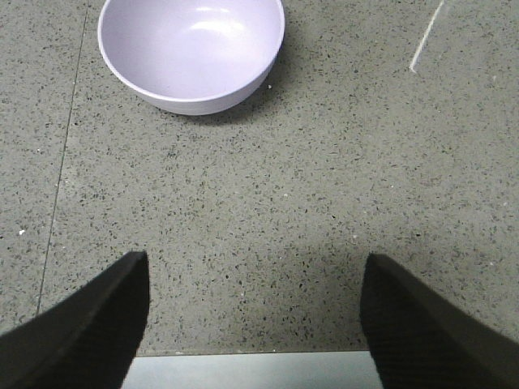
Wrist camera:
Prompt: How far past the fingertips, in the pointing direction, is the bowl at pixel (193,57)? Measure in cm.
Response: The fingertips would come level with the bowl at pixel (193,57) after a forward move of 25.2 centimetres.

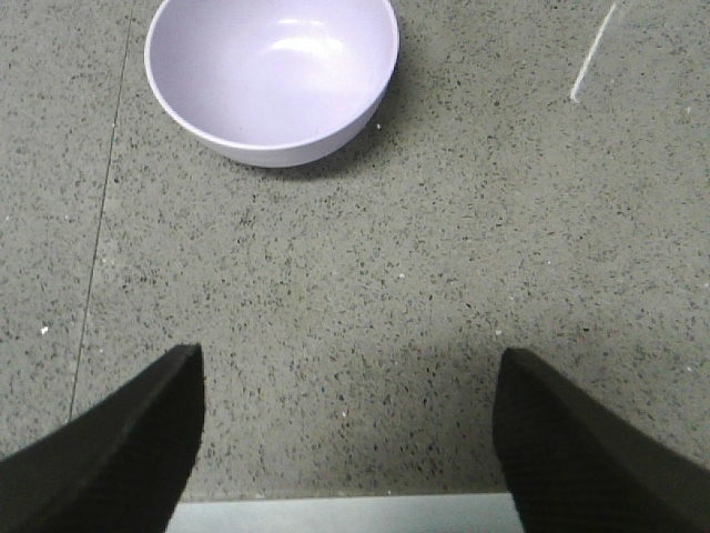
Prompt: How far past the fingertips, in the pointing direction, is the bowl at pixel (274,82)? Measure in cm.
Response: The fingertips would come level with the bowl at pixel (274,82) after a forward move of 25.4 centimetres.

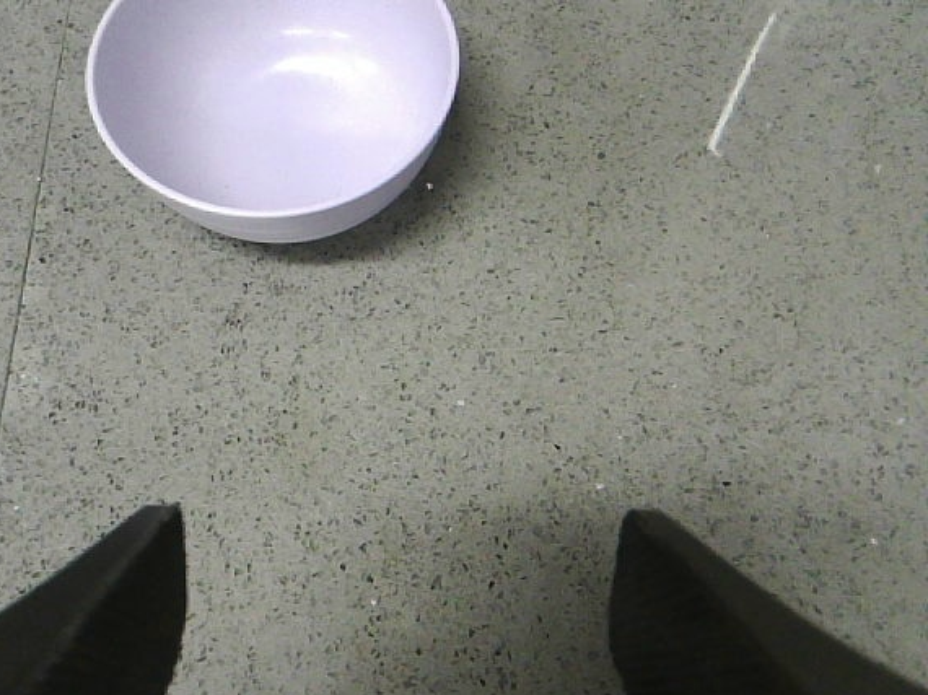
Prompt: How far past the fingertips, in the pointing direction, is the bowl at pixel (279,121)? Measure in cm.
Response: The fingertips would come level with the bowl at pixel (279,121) after a forward move of 25.4 centimetres.

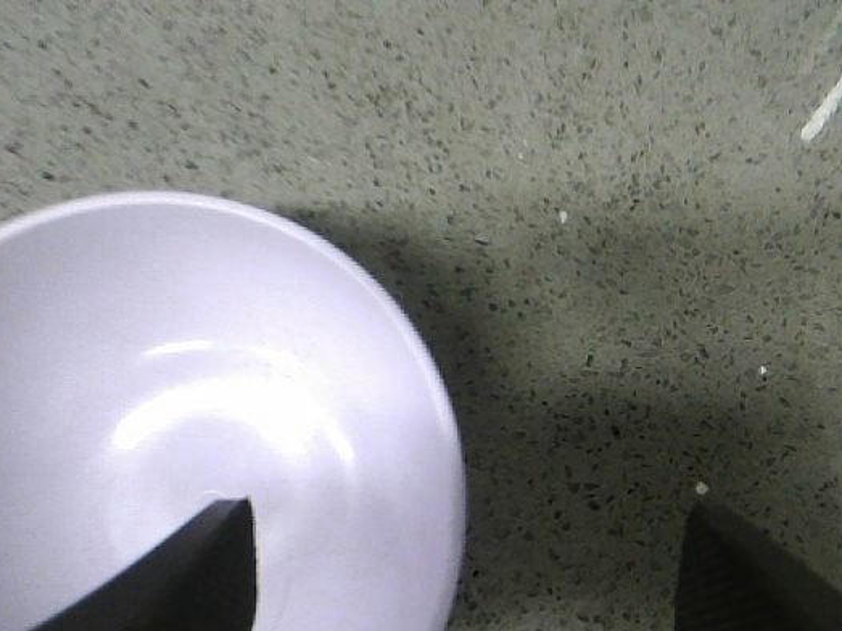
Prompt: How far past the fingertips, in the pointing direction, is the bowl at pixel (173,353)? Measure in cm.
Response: The fingertips would come level with the bowl at pixel (173,353) after a forward move of 9.7 centimetres.

